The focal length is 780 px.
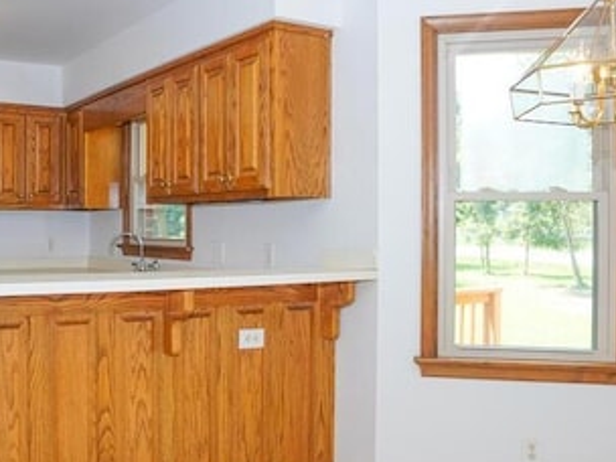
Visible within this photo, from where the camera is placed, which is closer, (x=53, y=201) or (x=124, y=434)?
(x=124, y=434)

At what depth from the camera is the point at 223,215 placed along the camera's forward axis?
440 cm

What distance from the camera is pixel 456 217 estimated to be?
11.3ft

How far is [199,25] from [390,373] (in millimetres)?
1992

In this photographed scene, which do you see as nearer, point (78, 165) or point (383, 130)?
point (383, 130)

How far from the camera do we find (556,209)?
3409 millimetres

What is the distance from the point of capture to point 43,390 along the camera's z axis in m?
2.79

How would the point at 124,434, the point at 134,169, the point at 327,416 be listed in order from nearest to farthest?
the point at 124,434 → the point at 327,416 → the point at 134,169

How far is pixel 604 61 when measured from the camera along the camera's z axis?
1.67 meters

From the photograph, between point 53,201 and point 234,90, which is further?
point 53,201

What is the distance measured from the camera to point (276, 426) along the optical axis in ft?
11.4

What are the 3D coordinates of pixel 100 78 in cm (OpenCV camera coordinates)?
(-141, -103, 510)

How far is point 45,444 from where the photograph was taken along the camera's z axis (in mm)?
2799

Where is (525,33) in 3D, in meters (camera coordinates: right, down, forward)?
(0.89, -0.82, 3.37)

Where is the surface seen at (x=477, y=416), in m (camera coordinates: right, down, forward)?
(0.70, 0.78, 3.39)

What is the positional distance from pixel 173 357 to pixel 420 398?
1.08m

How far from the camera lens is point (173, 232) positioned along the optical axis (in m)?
5.07

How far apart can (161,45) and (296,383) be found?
207 centimetres

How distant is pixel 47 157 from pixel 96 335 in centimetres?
317

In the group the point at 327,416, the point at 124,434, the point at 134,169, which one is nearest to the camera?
the point at 124,434

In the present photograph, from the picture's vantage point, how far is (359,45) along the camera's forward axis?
11.6 ft

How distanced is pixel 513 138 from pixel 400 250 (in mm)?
665

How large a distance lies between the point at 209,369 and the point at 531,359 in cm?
135
